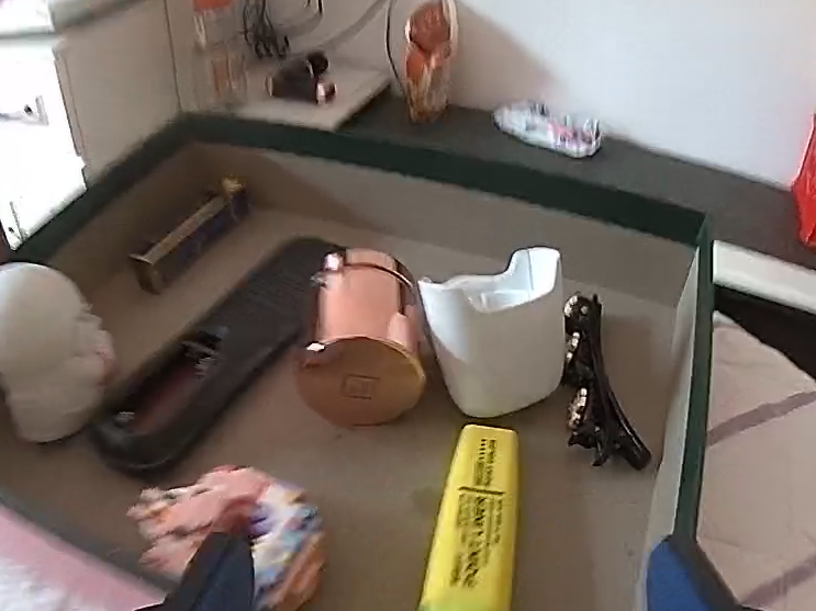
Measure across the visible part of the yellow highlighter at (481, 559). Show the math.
Physical size ≈ 2.6 cm
Edge pixels: (430, 550), (513, 565)
Size in pixels = √((513 − 430)² + (565 − 550)²) = 84 px
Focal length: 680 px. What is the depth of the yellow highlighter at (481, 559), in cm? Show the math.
Depth = focal length × physical size / size in pixels = 680 × 2.6 / 84 = 21.0 cm
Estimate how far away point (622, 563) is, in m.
0.221
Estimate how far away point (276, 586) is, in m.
0.187
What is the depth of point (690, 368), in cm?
23.0
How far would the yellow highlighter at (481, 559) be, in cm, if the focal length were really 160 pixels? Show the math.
Depth = focal length × physical size / size in pixels = 160 × 2.6 / 84 = 5.0 cm
